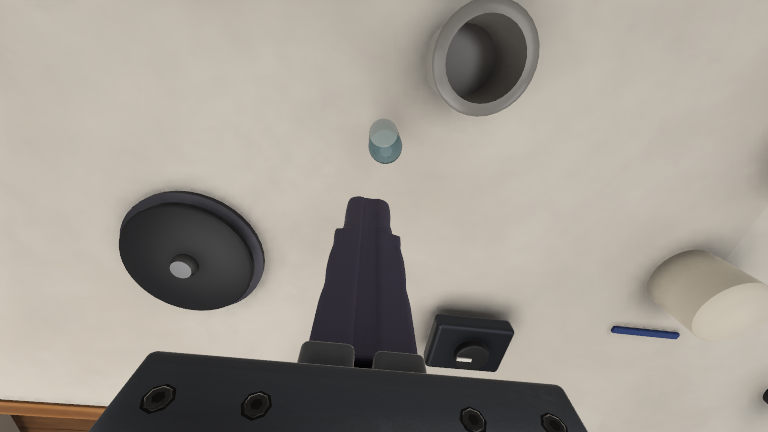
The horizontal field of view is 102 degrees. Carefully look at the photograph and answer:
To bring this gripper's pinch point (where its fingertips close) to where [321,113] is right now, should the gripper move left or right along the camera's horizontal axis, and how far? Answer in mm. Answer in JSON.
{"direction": "left", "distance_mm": 68}

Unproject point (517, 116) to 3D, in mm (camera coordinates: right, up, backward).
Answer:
(167, 125, -388)

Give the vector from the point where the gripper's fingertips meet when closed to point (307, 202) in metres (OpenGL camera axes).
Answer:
(-0.097, 0.017, -0.263)

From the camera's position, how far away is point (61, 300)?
493mm

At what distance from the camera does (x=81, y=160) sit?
1.300 feet

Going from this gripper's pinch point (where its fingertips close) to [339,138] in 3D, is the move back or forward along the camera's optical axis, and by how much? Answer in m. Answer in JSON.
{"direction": "forward", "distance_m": 0.226}

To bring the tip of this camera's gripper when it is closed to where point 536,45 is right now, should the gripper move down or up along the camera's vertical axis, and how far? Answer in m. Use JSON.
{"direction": "up", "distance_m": 0.150}

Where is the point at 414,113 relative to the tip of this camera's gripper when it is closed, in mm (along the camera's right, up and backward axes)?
(47, 124, -215)

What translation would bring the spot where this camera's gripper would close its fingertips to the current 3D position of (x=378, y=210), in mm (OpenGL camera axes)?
(6, 0, 18)

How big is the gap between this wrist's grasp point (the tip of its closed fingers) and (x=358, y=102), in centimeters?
24.8

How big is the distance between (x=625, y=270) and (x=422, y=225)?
34.5 cm

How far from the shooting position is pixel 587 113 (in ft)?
1.276

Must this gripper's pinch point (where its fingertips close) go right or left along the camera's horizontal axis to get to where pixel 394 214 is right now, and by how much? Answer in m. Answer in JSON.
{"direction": "right", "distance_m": 0.024}

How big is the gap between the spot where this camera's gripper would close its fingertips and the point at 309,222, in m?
0.294

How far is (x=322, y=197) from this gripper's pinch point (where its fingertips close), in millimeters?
273

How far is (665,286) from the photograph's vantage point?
1.576ft

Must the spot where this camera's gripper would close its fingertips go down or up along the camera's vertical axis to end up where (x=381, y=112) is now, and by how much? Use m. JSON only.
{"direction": "up", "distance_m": 0.125}

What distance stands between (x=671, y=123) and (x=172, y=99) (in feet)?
2.036

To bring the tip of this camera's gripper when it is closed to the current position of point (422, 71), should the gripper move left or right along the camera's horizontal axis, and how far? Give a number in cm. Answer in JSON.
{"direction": "right", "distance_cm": 5.4}

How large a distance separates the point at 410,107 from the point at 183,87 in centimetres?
26.8
